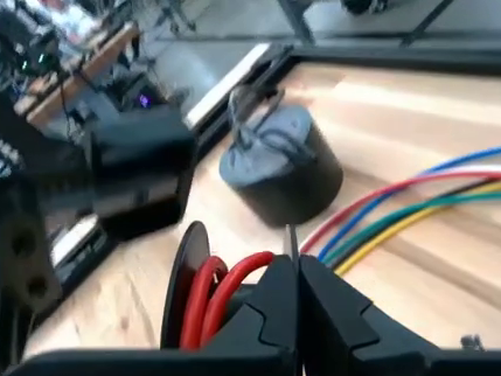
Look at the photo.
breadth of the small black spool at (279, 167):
13.1 centimeters.
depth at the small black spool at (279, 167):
32.8 centimeters.
